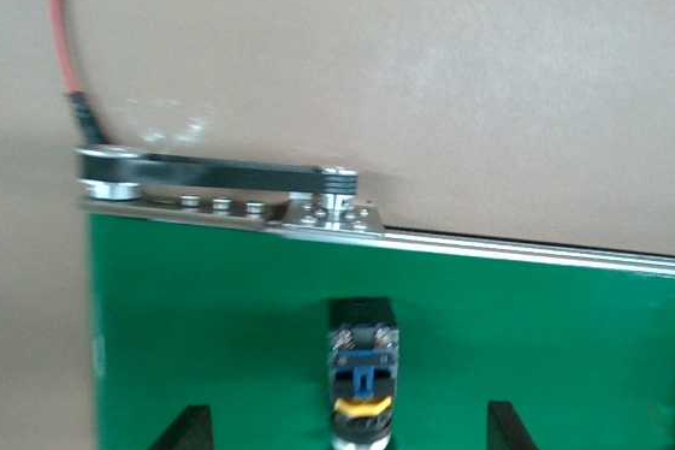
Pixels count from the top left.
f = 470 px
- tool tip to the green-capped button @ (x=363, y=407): 45 millimeters
